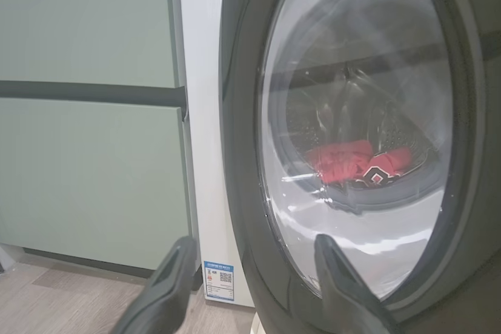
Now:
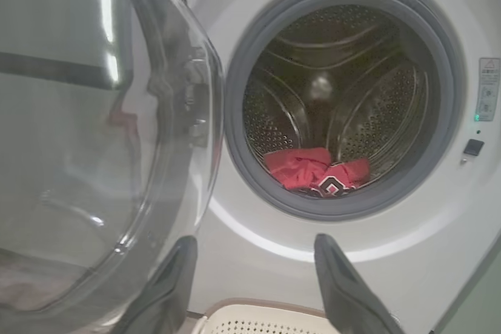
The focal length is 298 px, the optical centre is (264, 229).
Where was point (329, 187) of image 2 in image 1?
[374, 177]
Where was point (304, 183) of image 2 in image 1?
[348, 176]
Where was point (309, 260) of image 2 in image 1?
[356, 249]
